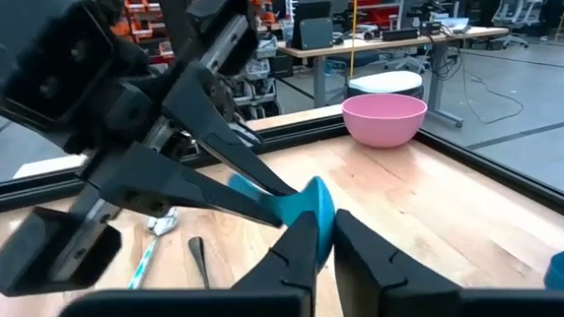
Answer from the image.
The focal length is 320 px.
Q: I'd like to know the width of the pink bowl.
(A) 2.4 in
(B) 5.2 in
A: B
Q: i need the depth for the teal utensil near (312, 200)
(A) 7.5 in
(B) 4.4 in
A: B
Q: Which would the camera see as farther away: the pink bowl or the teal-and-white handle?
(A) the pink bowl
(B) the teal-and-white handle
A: A
